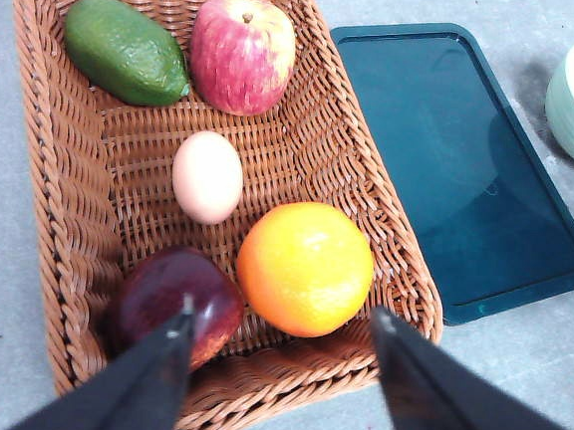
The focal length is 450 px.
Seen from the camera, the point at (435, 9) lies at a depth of 47.0 centimeters.
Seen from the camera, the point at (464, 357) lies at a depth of 31.7 centimeters.
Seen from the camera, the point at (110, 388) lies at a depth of 8.5 centimeters.
